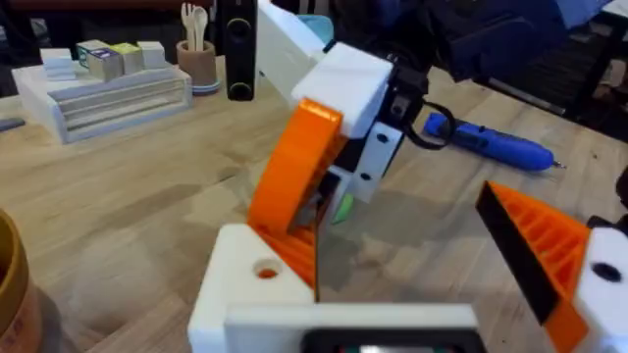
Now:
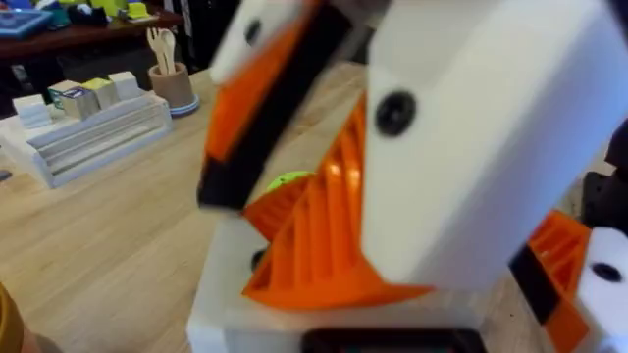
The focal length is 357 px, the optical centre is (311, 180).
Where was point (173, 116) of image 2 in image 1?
[194, 93]
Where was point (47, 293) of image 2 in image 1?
[48, 245]
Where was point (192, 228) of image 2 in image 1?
[200, 206]
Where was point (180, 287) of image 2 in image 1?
[181, 261]
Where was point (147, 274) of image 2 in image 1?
[150, 243]
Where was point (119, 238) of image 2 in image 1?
[125, 203]
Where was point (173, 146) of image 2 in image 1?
[189, 123]
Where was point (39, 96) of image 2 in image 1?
[67, 50]
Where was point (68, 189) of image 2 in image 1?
[80, 147]
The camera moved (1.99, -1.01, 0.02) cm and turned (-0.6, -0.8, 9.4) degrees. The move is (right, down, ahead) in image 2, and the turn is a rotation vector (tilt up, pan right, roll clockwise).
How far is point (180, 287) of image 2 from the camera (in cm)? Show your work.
Match in image 1: (181, 261)
Lens distortion: small
With the camera's turn undone = (181, 261) rotated by (0.6, 0.8, -9.4) degrees = (201, 276)
Disparity in x = 201 - 180 = 21 px
Pixels from centre = 201 - 311 = -110 px
Depth = (focal length * move right - pixels from centre * move ahead) / disparity = (357 * 1.99 - (-110) * 0.02) / 21 = (710.43 - (-2.2)) / 21 = 712.63 / 21 = 33.9 cm
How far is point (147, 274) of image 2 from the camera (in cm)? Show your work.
Match in image 1: (150, 243)
Lens distortion: small
With the camera's turn undone = (150, 243) rotated by (0.6, 0.8, -9.4) degrees = (168, 264)
Disparity in x = 168 - 147 = 21 px
Pixels from centre = 168 - 311 = -143 px
Depth = (focal length * move right - pixels from centre * move ahead) / disparity = (357 * 1.99 - (-143) * 0.02) / 21 = (710.43 - (-2.86)) / 21 = 713.29 / 21 = 34.0 cm
